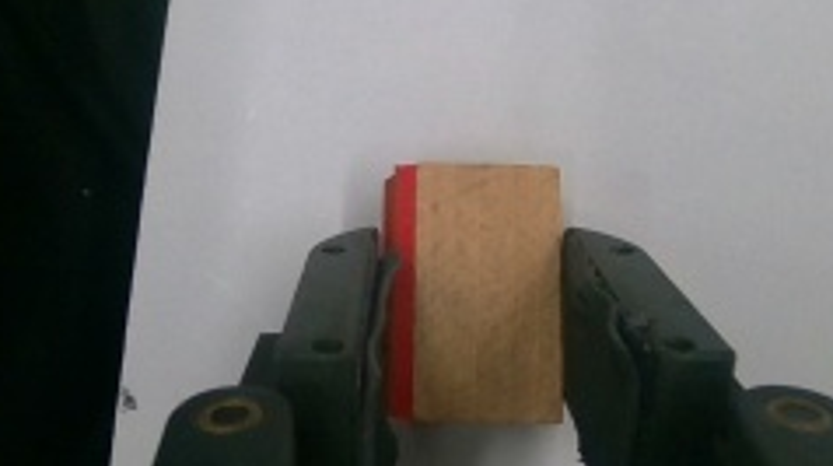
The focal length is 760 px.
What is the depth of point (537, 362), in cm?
8.6
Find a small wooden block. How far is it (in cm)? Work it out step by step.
Position in the image: (474, 296)
Edge pixels: (472, 166), (472, 422)
Apparent size = 422 - 166 = 256 px
Real size ≈ 3.0 cm
Depth = focal length * real size / apparent size = 760 * 3.0 / 256 = 8.9 cm
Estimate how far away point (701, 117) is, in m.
0.123
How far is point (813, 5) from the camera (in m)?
0.125
